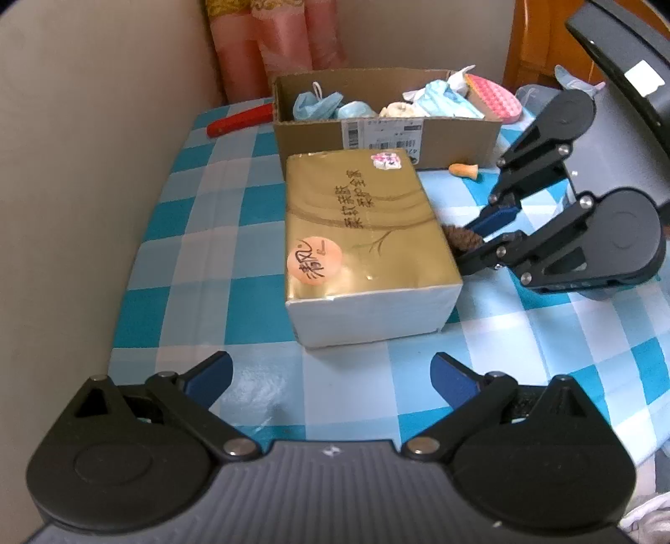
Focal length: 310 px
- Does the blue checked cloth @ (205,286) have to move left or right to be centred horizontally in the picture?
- right
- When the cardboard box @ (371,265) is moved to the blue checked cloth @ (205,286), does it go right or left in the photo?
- left
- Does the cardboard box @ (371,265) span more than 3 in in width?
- yes
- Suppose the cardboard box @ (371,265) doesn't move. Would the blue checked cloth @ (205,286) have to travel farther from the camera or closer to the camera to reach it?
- closer
